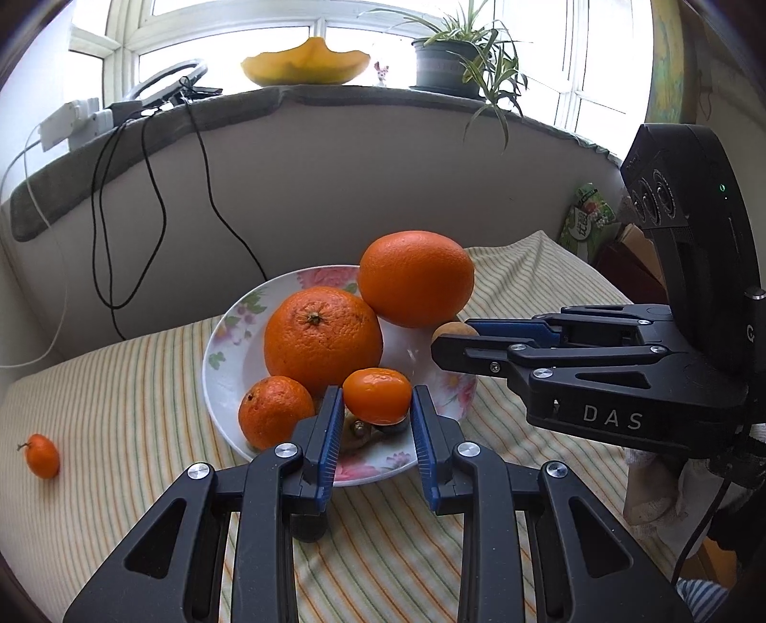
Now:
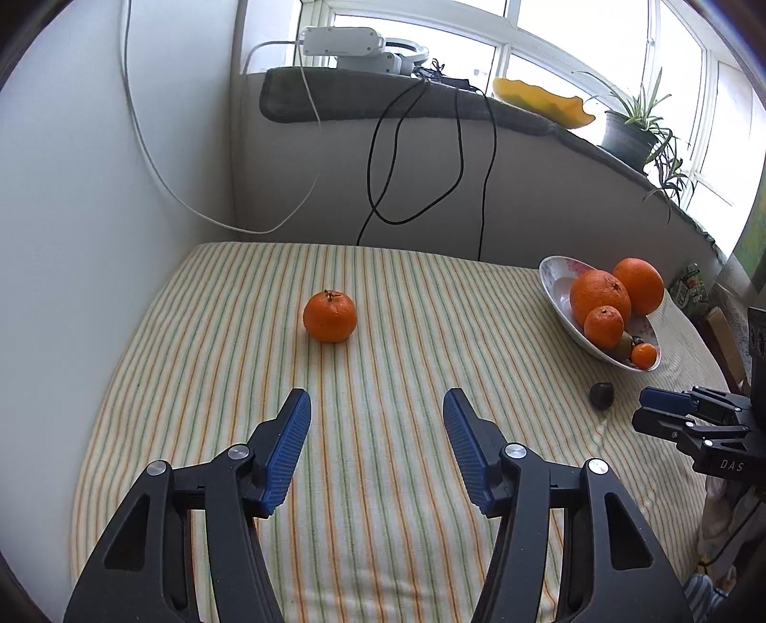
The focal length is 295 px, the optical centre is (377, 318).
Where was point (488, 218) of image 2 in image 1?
[248, 239]
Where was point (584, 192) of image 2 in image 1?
[376, 152]
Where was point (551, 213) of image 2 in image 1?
[333, 196]
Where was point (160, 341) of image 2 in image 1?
out of view
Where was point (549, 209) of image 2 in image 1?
[327, 193]
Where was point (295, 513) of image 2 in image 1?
out of view
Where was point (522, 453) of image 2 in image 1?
on the gripper
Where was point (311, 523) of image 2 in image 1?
out of view
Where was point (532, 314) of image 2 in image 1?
hidden
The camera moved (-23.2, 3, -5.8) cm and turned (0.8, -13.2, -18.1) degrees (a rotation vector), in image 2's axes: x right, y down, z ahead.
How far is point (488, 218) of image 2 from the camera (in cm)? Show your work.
Match in image 1: (248, 239)
Lens distortion: too large to triangulate
Depth by eye ≈ 44.3 cm
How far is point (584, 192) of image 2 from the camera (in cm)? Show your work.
Match in image 1: (376, 152)
Lens distortion: too large to triangulate
Depth by eye ≈ 40.6 cm
